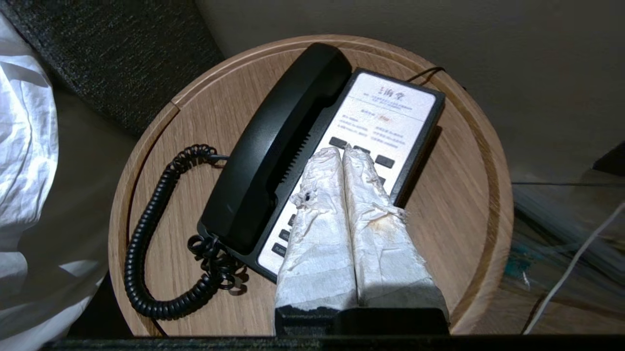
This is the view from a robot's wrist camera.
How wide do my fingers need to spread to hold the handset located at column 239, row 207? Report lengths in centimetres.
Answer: 4.8 cm.
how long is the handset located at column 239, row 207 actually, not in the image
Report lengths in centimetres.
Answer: 19.6 cm.
